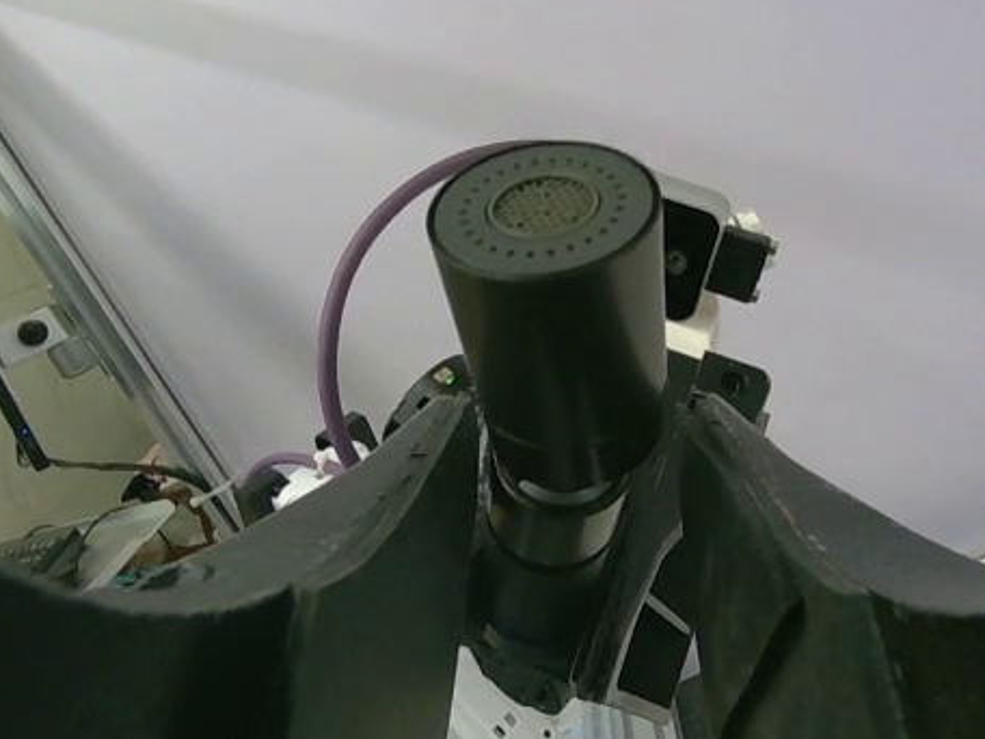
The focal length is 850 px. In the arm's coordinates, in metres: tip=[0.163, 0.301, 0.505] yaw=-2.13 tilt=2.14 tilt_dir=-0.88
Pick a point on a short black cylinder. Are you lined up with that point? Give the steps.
Short black cylinder: at (547, 232)
Spot straight below the gripper: (628, 508)
Gap right in the image: about 0.014 m (as if seen from straight overhead; perspective puts the point's pixel left of the landing spot)
Gap up in the image: about -0.041 m (as if seen from straight overhead; perspective puts the point's pixel above the landing spot)
Image right, in the arm's axes = (cos(yaw), sin(yaw)) = (cos(-2.13), sin(-2.13)) = (-0.531, -0.848)
Image up, in the arm's axes = (-sin(yaw), cos(yaw)) = (0.848, -0.531)
Move = gap right * image right + gap up * image up = 0.014 * (-0.531, -0.848) + (-0.041) * (0.848, -0.531) = (-0.042, 0.010) m
Goal = tip + move = (0.163, 0.301) + (-0.042, 0.010) = (0.121, 0.311) m
Distance to move = sqrt((-0.042)^2 + 0.010^2) = 0.043 m
Lined up (within 0.02 m)? 0.043 >= 0.02, so no
